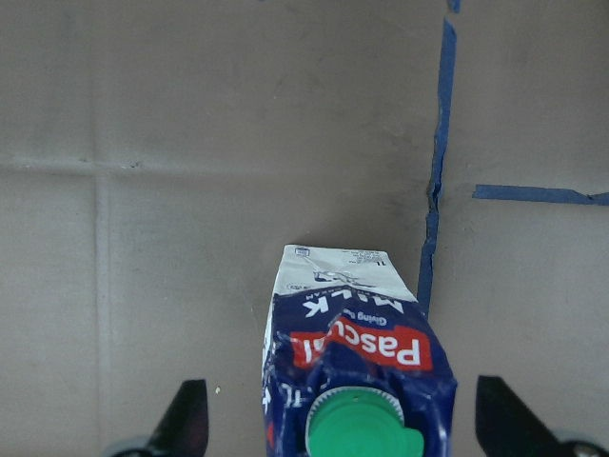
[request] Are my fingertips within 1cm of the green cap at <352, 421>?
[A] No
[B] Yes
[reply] [A] No
